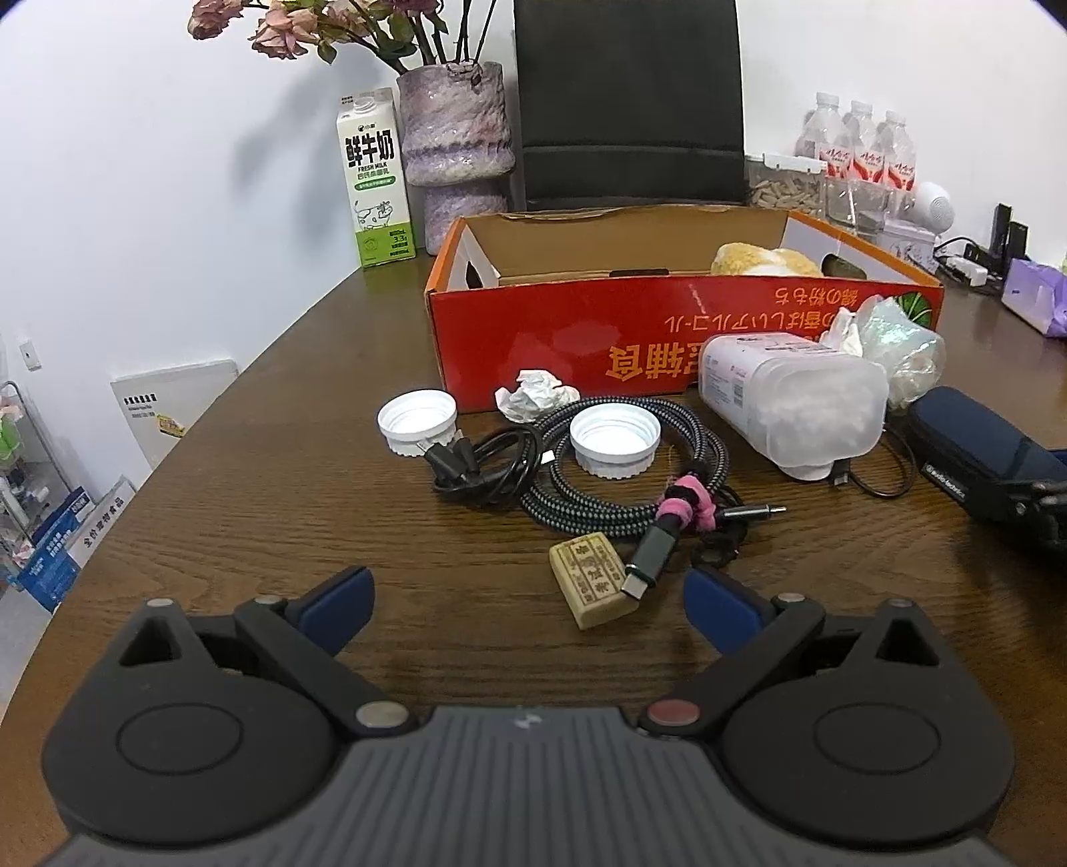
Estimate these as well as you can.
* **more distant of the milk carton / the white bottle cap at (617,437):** the milk carton
